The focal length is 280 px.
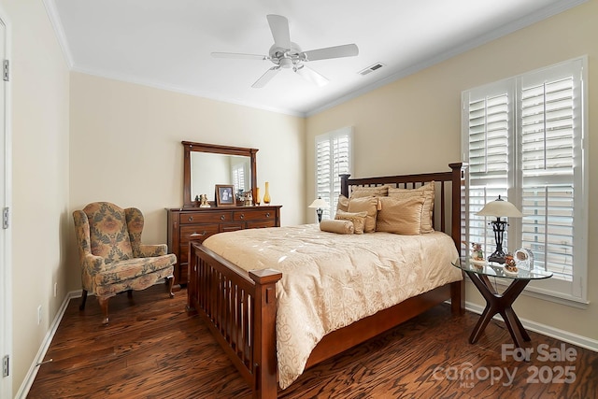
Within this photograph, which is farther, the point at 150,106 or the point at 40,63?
the point at 150,106

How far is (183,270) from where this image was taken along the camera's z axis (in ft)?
12.2

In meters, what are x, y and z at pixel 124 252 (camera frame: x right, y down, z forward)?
(-2.12, 0.65, 3.38)

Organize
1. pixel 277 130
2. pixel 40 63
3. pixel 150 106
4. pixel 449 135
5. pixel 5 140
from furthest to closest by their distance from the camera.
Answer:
pixel 277 130
pixel 150 106
pixel 449 135
pixel 40 63
pixel 5 140

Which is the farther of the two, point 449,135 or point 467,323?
point 449,135

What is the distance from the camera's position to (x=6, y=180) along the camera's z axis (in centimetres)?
148

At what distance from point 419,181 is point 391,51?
1529 mm

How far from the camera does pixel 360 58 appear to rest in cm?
329

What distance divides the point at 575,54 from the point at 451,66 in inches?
41.9

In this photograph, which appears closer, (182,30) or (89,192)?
(182,30)

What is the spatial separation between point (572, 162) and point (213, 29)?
3.38m

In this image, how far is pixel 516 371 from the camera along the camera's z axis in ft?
6.39

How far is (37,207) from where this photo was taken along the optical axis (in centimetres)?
203

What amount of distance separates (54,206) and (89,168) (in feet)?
3.48

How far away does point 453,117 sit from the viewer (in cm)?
312

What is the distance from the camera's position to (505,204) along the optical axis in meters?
2.31

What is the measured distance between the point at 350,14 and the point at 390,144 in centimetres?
182

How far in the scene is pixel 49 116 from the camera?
2412mm

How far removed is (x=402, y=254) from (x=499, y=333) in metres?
1.16

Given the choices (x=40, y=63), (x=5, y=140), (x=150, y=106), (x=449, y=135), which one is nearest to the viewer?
(x=5, y=140)

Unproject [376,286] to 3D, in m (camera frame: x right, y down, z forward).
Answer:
(0.58, 0.65, 2.08)

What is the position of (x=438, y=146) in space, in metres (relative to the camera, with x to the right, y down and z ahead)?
(1.65, -0.63, 3.28)

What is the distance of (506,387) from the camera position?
5.88 ft
